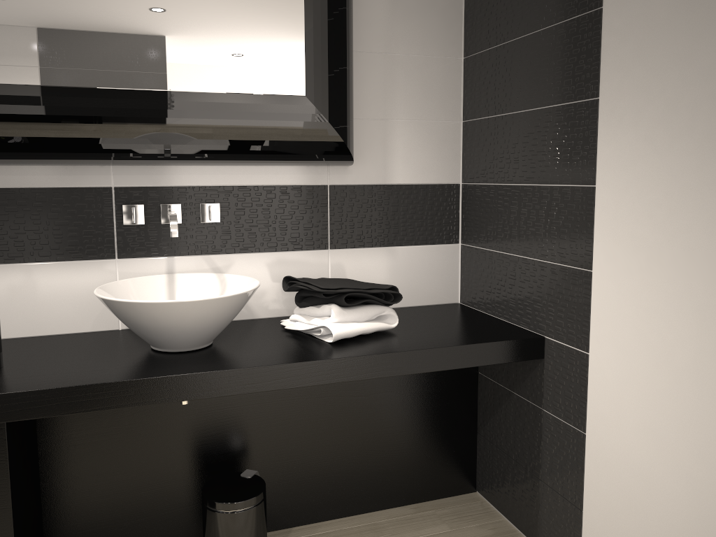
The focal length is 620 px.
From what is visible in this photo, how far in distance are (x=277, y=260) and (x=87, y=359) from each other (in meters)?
0.85

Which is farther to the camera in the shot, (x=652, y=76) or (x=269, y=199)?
(x=269, y=199)

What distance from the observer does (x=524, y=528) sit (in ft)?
8.15

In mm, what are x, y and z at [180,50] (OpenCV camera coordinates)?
(-616, -684, 2147)

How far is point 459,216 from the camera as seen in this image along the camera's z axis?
2874 millimetres

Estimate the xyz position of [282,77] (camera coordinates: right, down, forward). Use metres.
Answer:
(-0.28, -0.63, 2.27)

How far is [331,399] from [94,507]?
0.96 meters

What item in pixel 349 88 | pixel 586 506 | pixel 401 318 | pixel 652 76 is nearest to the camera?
pixel 652 76

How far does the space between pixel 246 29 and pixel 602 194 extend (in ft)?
4.42

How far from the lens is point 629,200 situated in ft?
6.16

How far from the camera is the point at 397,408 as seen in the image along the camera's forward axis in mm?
2661

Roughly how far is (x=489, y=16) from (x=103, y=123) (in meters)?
1.58

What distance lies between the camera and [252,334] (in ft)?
7.70

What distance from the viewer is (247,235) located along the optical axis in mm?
2555

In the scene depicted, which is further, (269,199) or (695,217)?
(269,199)

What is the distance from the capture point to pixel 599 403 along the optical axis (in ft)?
6.69

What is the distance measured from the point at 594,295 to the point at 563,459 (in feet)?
2.07

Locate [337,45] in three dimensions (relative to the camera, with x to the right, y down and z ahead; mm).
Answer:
(-78, -770, 2358)

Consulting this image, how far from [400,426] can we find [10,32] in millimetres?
2065

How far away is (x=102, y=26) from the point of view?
2.06 m

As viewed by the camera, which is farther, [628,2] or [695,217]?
[628,2]

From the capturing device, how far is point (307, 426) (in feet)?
8.31

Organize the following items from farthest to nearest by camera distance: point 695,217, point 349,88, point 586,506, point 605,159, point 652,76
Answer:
point 349,88
point 586,506
point 605,159
point 652,76
point 695,217
